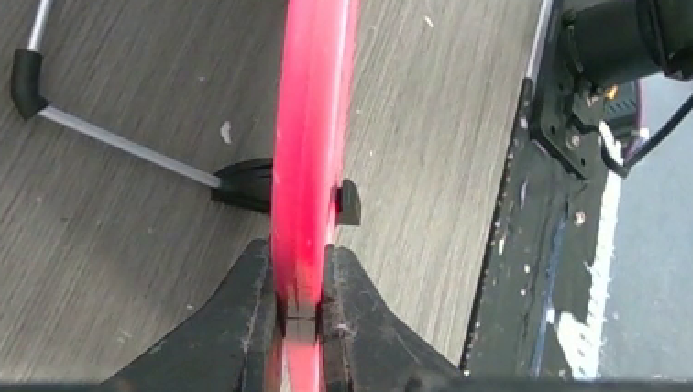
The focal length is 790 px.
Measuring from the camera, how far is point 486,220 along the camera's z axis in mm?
499

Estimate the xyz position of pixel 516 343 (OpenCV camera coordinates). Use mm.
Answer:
(103, 90, 494)

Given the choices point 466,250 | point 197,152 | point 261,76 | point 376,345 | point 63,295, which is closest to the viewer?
point 376,345

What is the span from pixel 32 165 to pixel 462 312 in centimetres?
26.4

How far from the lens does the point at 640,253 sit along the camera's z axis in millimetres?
635

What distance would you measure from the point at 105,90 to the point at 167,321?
99mm

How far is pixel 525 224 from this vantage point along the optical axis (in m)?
0.526

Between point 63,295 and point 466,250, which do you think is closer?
point 63,295

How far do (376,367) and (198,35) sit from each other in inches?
11.79

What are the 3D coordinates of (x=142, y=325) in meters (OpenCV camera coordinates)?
(-0.083, 0.052, 0.317)

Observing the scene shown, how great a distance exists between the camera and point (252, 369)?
0.306ft

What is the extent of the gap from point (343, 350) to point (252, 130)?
0.953ft

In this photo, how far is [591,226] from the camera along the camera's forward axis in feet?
1.914

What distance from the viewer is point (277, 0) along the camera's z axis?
403 millimetres

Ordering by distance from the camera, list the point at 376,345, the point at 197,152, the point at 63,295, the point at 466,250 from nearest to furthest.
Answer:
the point at 376,345 → the point at 63,295 → the point at 197,152 → the point at 466,250

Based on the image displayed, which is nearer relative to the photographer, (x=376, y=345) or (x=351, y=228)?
(x=376, y=345)

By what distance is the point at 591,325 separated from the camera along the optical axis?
557 millimetres

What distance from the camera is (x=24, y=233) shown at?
0.948 ft

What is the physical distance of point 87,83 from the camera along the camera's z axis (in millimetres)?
317

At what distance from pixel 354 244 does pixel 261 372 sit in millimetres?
311

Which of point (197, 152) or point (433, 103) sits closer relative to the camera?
point (197, 152)

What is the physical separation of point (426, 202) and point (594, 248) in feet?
0.608

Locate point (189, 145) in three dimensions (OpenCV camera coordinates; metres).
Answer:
(-0.070, -0.023, 0.349)
